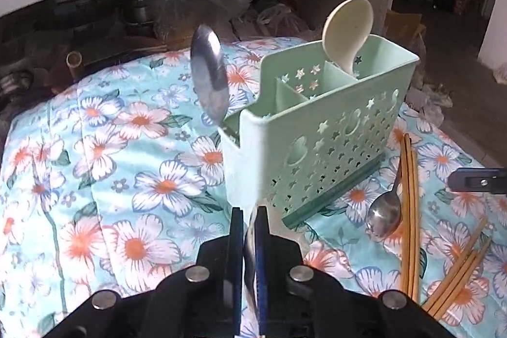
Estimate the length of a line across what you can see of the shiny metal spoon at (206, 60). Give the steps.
Real size: about 6.4 cm
Opposite edges: (201, 25), (217, 125)
Size in the image = sqrt((217 - 201)^2 + (125 - 25)^2) = 101 px
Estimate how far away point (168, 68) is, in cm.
41.5
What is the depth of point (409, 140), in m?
0.352
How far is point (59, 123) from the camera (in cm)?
34.4
